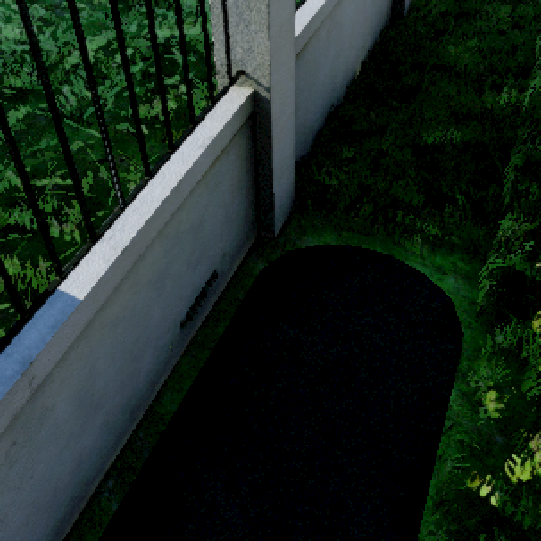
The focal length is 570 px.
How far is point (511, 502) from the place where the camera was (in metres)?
3.06

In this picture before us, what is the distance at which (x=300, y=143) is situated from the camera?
14.9 ft

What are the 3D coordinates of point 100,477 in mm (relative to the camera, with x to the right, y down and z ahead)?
(-877, 1023, 2961)

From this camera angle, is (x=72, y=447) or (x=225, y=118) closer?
(x=72, y=447)

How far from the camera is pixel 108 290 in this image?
243cm

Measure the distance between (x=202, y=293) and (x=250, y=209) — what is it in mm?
741

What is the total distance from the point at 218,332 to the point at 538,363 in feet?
5.48

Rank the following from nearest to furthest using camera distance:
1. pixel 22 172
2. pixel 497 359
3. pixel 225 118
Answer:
pixel 22 172
pixel 225 118
pixel 497 359

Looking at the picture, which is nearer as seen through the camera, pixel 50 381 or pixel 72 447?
pixel 50 381

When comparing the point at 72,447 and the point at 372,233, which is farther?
the point at 372,233

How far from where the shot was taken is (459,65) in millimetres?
5588

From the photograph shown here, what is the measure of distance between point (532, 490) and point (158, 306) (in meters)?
1.90

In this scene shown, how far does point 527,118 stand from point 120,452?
4108mm

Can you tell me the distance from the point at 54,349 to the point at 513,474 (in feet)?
7.32

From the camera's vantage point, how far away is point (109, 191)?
448 cm

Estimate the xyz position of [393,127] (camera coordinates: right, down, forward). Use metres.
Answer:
(0.98, -1.22, 4.91)

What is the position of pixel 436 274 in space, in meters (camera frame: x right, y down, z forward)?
(1.00, -0.02, 3.97)

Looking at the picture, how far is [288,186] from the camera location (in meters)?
4.12

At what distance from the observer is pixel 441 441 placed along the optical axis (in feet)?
10.6

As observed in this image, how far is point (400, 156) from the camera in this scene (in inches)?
186

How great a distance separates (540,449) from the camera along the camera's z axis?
3.24 metres

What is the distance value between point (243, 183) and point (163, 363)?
1213mm

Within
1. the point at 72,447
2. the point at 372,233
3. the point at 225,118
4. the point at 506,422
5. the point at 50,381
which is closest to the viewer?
the point at 50,381
